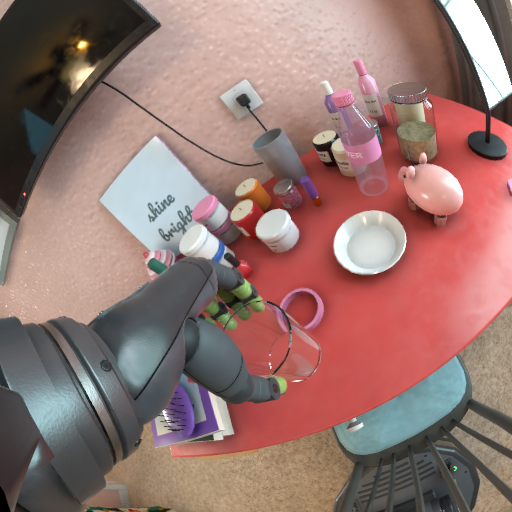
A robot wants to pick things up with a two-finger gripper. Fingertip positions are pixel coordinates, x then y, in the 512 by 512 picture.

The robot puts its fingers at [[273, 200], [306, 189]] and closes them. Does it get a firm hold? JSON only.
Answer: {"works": true}

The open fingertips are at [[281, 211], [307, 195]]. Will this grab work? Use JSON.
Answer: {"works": false, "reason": "slips"}

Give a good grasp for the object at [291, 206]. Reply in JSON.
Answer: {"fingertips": [[276, 203], [301, 187]]}

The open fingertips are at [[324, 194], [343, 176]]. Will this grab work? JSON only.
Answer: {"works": false, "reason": "misses"}

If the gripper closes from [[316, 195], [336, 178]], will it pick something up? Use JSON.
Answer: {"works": false, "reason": "slips"}

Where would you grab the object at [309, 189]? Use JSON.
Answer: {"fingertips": [[301, 195], [319, 185]]}

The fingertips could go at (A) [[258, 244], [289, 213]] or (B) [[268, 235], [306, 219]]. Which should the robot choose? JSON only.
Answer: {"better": "A", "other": "finger_hits_object"}

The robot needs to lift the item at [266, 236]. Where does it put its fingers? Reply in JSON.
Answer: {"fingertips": [[261, 247], [297, 218]]}

